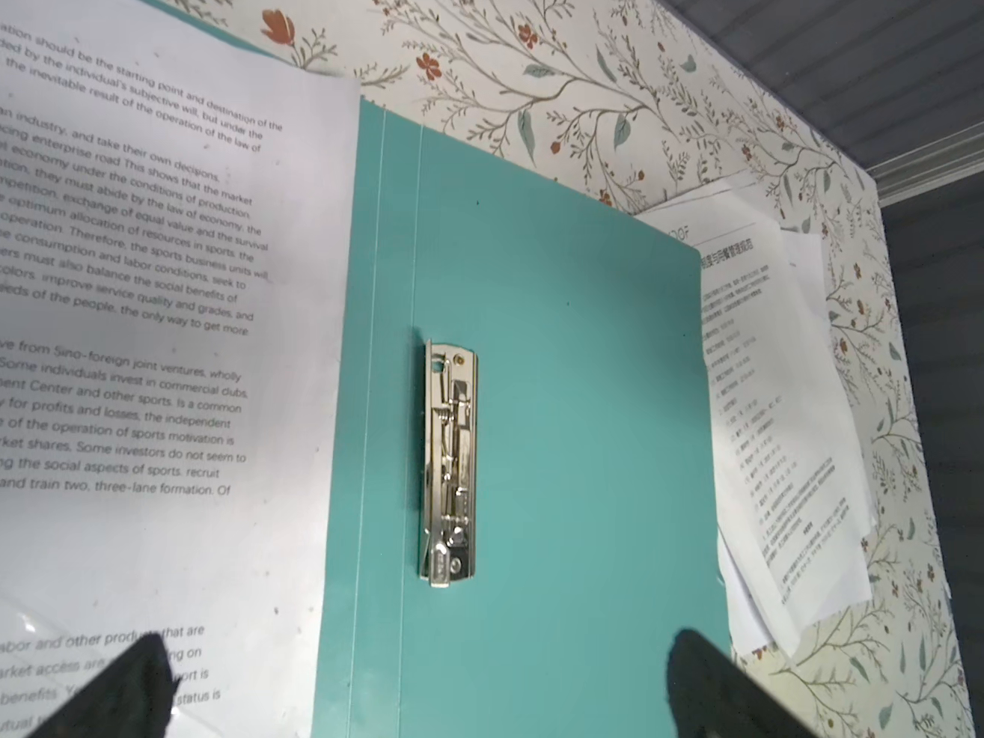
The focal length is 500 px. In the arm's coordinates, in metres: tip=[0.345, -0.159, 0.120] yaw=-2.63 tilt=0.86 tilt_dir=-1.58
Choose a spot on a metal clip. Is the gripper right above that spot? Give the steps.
Metal clip: at (449, 501)
Spot straight below the gripper: (267, 595)
Gap right in the image ≈ 0.076 m
Gap up in the image ≈ 0.031 m
Image right, in the arm's axes = (cos(yaw), sin(yaw)) = (cos(-2.63), sin(-2.63)) = (-0.872, -0.490)
Image up, in the arm's axes = (-sin(yaw), cos(yaw)) = (0.490, -0.872)
Move = gap right × image right + gap up × image up = 0.076 × (-0.872, -0.490) + 0.031 × (0.490, -0.872) = (-0.051, -0.064) m
Goal = tip + move = (0.345, -0.159) + (-0.051, -0.064) = (0.294, -0.223) m
Distance to move = √((-0.051)² + (-0.064)²) = 0.082 m
Lined up (within 0.02 m)? 0.082 ≥ 0.02, so no
